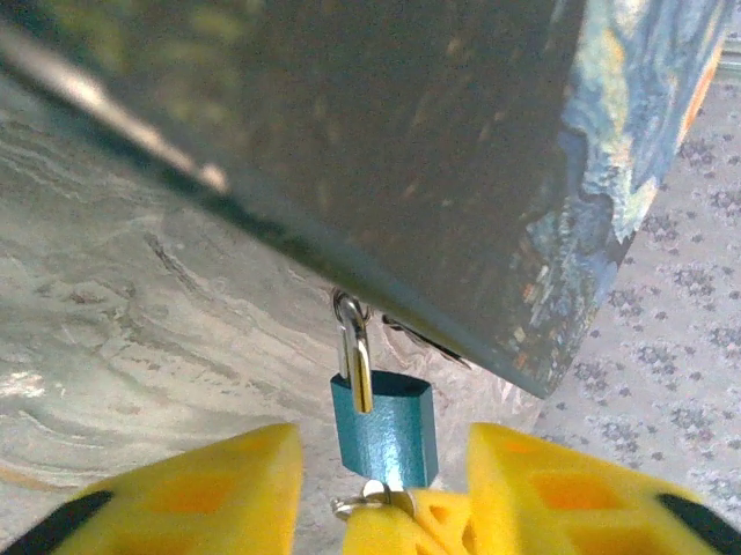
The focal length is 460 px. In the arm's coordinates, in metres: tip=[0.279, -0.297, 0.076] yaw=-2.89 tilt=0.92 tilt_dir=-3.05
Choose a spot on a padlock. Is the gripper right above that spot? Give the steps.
Padlock: pixel (384, 411)
Where the gripper would land: (209, 333)
Offset right in the picture ≈ 0.010 m
Offset up in the picture ≈ -0.002 m
Picture right, in the arm's axes = (cos(yaw), sin(yaw)) = (cos(-2.89), sin(-2.89)) = (-0.969, -0.249)
Picture up, in the arm's axes = (-sin(yaw), cos(yaw)) = (0.249, -0.969)
Move = offset right · picture right + offset up · picture up = 0.010 · (-0.969, -0.249) + (-0.002) · (0.249, -0.969) = (-0.010, -0.001) m
Goal = tip + move = (0.279, -0.297) + (-0.010, -0.001) = (0.269, -0.298) m
Distance to move = √((-0.010)² + (-0.001)²) = 0.010 m
Lined up (within 0.02 m)? 0.010 < 0.02, so yes
